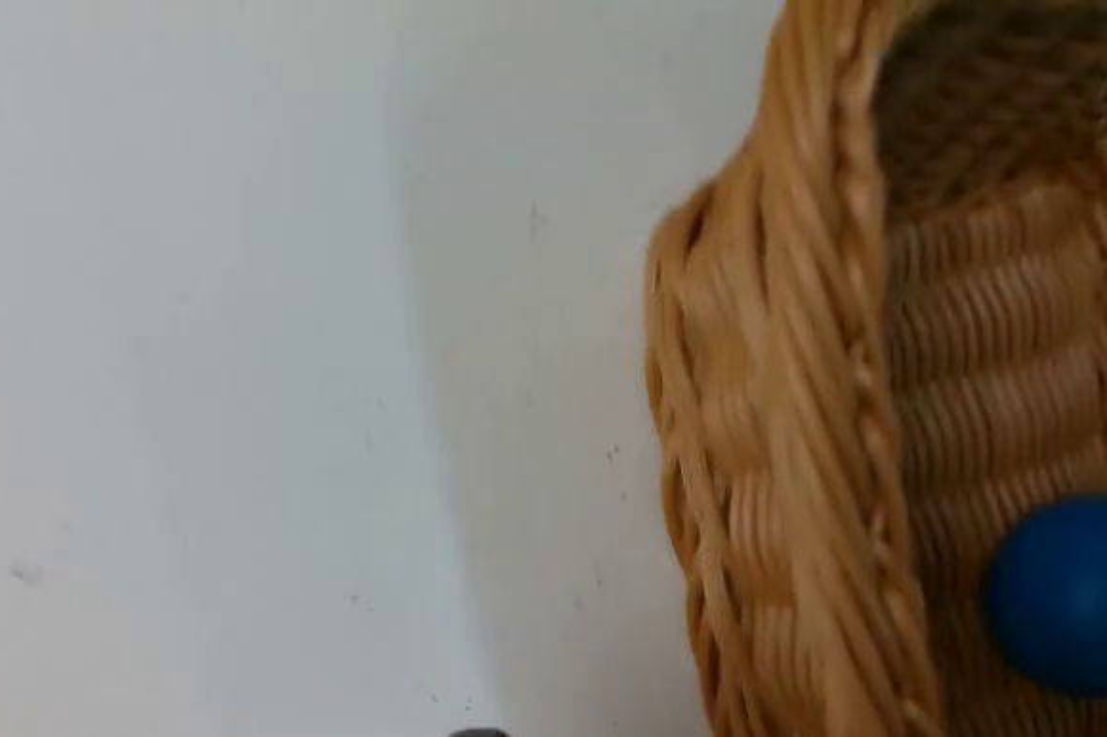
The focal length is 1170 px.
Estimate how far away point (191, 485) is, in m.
0.19
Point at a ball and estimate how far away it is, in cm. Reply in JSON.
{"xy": [1056, 590], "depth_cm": 25.0}
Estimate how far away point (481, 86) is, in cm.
22.6
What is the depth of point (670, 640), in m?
0.25
